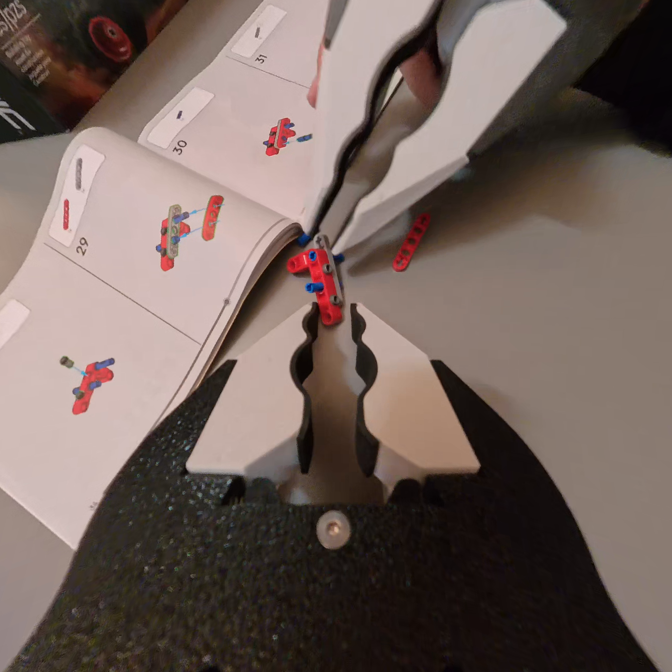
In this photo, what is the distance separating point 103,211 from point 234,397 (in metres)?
0.144

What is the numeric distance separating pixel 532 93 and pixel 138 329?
0.195 metres

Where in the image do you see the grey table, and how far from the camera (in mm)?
[509, 327], 149 mm

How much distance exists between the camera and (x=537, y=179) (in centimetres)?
17.1

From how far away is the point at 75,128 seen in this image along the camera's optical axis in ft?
0.626

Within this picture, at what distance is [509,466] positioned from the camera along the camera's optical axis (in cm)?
6.4

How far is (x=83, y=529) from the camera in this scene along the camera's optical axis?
0.429 feet

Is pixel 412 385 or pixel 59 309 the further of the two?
pixel 59 309

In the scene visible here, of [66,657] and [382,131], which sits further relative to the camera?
[382,131]

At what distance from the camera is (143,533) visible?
0.173 feet

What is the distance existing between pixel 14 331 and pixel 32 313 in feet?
0.041

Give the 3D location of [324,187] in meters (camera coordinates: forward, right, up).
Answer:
(0.117, -0.005, 0.062)

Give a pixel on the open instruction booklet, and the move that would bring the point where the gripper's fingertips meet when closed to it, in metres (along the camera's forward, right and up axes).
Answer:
(145, 254), offset (-0.005, -0.099, 0.028)

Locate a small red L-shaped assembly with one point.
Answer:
(322, 281)

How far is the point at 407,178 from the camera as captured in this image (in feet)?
0.360

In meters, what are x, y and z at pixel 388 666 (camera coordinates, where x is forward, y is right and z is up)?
(0.037, 0.007, -0.043)

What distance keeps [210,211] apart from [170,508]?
13.3cm

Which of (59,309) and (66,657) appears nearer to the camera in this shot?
(66,657)

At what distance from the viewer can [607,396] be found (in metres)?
0.139

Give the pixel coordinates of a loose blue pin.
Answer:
[302, 239]

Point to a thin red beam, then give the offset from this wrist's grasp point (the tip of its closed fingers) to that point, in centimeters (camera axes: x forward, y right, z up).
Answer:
(411, 242), offset (1.0, 4.3, 4.0)

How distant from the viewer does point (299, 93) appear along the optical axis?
19.1 centimetres
